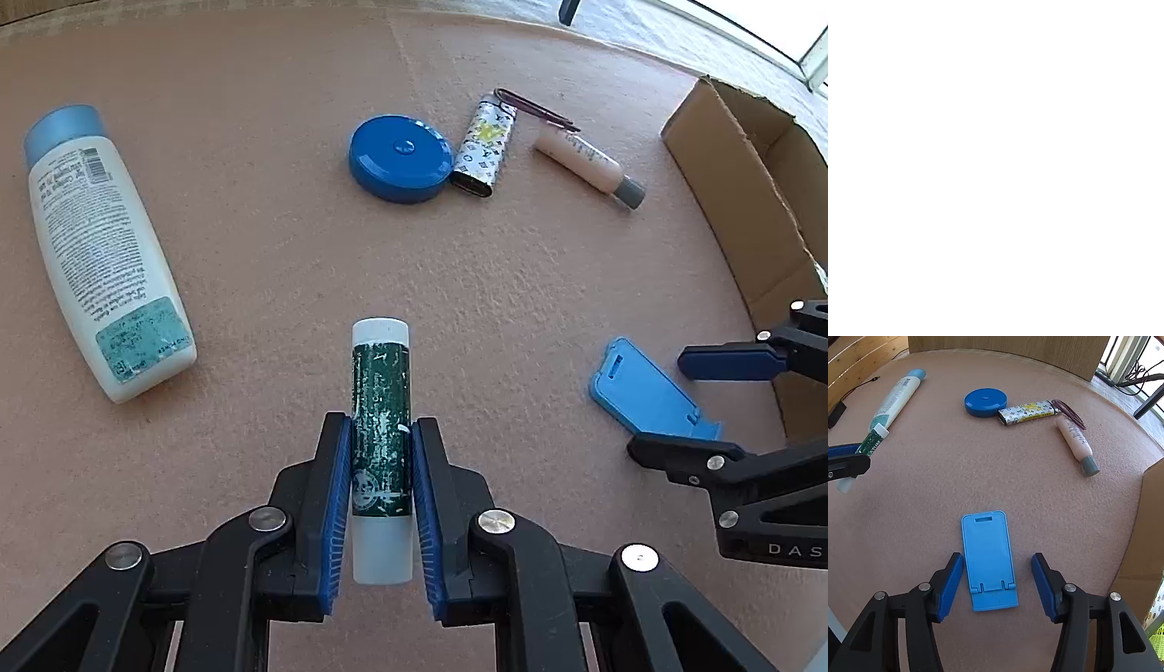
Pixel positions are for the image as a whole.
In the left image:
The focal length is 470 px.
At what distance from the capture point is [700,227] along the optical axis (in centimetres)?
27.3

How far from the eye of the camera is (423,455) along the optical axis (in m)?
0.108

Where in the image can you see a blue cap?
(66,133)

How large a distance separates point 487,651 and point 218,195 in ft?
0.721

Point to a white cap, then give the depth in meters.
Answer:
[381, 332], 0.125 meters

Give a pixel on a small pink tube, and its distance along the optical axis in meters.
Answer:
[590, 161], 0.241 meters

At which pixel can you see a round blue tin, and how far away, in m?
(398, 158), 0.209 m

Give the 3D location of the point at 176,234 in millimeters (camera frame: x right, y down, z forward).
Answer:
(-100, -42, 179)

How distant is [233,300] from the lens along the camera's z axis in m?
0.175

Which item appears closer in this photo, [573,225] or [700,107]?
[573,225]

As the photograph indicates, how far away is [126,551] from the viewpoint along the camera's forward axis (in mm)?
67

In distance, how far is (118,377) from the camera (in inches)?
5.33

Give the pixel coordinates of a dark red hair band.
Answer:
[533,106]

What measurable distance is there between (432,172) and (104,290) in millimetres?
151

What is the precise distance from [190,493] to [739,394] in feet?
0.911

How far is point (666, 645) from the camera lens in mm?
51

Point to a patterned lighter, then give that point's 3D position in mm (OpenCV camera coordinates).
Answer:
(481, 144), at (36, -98, 230)

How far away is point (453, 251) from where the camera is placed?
21.0 cm

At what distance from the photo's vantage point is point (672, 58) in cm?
40.2

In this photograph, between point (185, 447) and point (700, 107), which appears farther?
point (700, 107)

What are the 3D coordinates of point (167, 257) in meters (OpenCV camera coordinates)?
(-0.102, -0.032, 0.174)

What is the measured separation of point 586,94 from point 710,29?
1.764 ft
